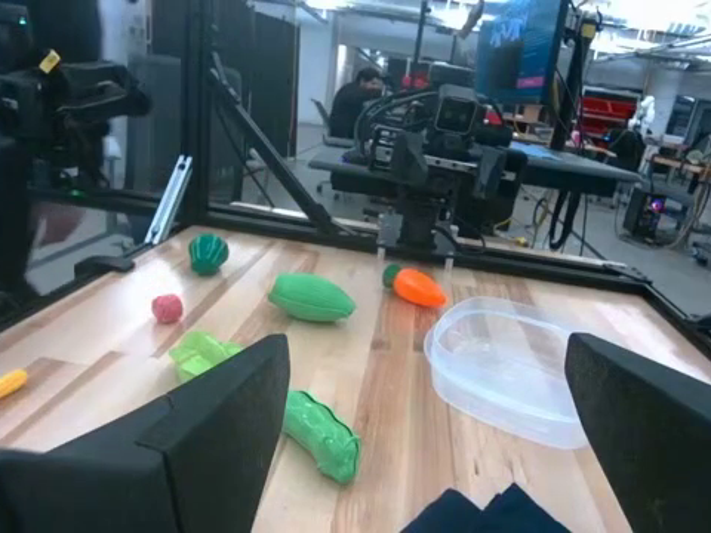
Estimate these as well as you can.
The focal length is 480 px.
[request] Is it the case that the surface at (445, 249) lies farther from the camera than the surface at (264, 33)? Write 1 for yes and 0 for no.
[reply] 0
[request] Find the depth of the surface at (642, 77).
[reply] about 173.9 inches
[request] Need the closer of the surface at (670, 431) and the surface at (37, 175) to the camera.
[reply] the surface at (670, 431)
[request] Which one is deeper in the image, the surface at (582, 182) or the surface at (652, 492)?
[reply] the surface at (582, 182)
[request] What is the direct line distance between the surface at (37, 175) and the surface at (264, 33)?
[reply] about 148.8 inches
